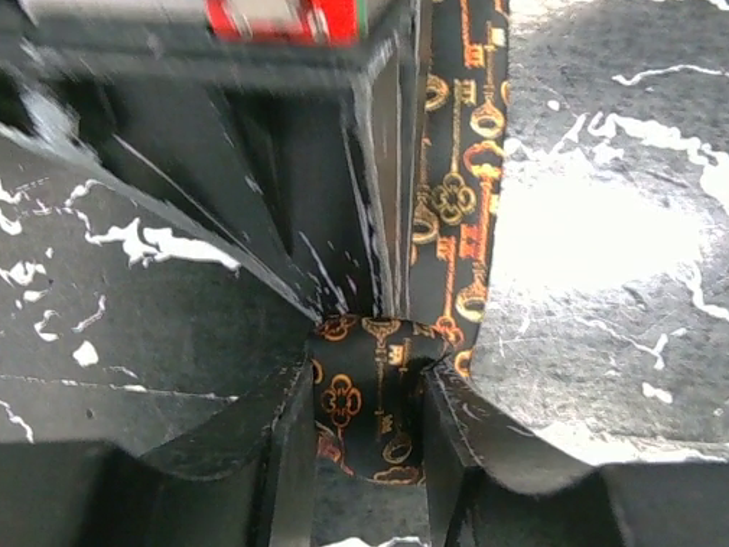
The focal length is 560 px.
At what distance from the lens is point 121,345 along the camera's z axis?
0.165 metres

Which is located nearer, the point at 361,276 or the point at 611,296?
the point at 361,276

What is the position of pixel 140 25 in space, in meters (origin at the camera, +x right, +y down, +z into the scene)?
(-0.032, -0.035, 0.081)

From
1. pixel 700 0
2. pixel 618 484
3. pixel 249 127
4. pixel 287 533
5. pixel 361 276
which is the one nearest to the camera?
pixel 618 484

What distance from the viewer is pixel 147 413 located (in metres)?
0.165

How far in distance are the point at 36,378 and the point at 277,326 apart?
73 millimetres

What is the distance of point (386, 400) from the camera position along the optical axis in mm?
121

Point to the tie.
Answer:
(459, 195)

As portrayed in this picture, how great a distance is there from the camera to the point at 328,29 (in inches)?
3.03

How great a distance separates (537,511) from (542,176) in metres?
0.128

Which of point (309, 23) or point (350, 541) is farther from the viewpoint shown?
point (350, 541)

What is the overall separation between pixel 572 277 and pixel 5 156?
16.7cm

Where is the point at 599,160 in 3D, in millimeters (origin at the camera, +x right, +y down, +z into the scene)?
(66, -32, 157)

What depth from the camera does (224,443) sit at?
0.264 feet

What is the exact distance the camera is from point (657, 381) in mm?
158

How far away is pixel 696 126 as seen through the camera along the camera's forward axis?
15.6 cm

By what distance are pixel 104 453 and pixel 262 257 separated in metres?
0.086

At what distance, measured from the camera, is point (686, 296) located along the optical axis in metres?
0.157
